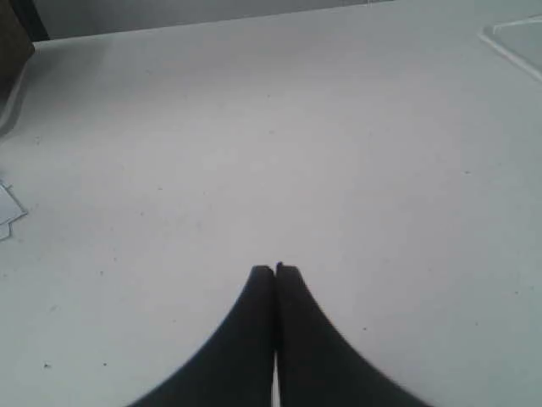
Comparing the point at <270, 45> with the point at <240, 310>, the object at greater depth is the point at <270, 45>.
Measured from the camera, the farther of the point at <196, 377> and the point at <108, 348> is the point at <108, 348>.
Looking through the camera, the point at <247, 136> is about 41.7 centimetres away.
In the real scene, the point at <517, 320> and the point at <196, 377> are separated by 24.4 centimetres, point to point.
Between the point at <38, 276> and the point at <517, 320>, the nearer to the camera turns out to be the point at <517, 320>.
